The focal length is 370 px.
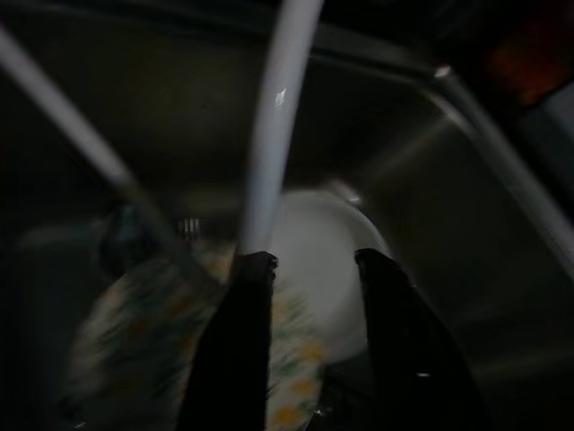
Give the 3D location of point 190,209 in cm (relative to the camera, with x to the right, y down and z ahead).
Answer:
(-9.7, -0.5, 35.8)

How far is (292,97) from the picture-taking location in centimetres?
9.4

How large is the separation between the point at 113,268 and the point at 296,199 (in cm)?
19.5

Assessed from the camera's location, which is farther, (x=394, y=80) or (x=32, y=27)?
(x=394, y=80)

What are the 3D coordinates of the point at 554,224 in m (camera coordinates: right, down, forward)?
(0.278, 0.010, 0.377)

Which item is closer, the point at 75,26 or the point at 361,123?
the point at 75,26

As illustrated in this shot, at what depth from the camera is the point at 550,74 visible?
0.425m

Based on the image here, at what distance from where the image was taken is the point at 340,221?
0.421 metres

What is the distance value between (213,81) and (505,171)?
32.5 centimetres

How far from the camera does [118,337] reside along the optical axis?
0.782ft

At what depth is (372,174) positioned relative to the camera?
0.456 metres

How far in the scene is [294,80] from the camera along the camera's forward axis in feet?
0.304

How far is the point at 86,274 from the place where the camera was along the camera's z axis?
27.5 cm

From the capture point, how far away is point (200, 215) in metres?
0.361

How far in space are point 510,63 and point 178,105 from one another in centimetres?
40.0

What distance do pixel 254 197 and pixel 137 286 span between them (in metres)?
0.199

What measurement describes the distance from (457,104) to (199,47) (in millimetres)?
301

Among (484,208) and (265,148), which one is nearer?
(265,148)

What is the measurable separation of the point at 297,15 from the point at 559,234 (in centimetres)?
40.4

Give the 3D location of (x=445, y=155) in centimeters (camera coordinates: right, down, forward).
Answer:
(18.2, -6.8, 42.1)

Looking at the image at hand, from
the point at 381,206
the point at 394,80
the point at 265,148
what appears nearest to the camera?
the point at 265,148

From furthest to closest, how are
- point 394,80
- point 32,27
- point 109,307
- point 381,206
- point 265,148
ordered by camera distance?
point 381,206 → point 394,80 → point 109,307 → point 32,27 → point 265,148

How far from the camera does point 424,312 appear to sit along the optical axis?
75 millimetres
